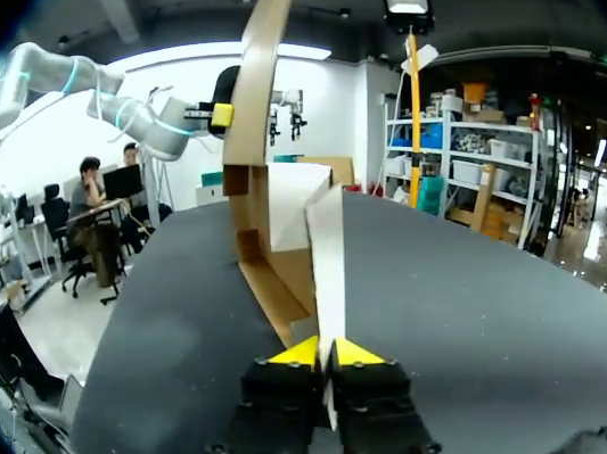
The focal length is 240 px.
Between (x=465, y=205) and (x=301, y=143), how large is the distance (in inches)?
94.75

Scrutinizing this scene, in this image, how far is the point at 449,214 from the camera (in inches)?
103.36

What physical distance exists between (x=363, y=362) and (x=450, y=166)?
307.8cm

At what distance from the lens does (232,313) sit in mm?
224

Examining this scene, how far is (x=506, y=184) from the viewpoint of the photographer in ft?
5.87

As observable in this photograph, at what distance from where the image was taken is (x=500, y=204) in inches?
74.97

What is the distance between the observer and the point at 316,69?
9.983 feet

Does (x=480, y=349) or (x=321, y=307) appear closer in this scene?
(x=321, y=307)

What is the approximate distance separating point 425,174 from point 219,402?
118.32 inches

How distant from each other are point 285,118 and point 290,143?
0.38 meters

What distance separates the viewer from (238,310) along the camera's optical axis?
23.0cm

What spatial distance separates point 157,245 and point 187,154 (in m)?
2.77

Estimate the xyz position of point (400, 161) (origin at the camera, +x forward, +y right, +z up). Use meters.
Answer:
(3.120, 1.359, 0.965)

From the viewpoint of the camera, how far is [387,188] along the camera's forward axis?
11.773 ft

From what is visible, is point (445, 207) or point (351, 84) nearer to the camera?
point (445, 207)

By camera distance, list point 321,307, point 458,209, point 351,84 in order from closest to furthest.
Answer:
point 321,307
point 458,209
point 351,84

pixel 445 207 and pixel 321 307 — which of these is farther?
pixel 445 207

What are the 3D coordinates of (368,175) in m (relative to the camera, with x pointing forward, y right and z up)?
(3.619, 1.012, 0.821)

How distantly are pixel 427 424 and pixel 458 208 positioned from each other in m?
3.00

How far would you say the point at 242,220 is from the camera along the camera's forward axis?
1.113 ft

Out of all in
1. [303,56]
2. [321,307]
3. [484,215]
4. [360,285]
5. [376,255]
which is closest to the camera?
[321,307]

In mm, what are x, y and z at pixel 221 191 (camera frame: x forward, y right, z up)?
(2726, -984, 430)

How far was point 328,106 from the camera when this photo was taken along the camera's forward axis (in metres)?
3.29
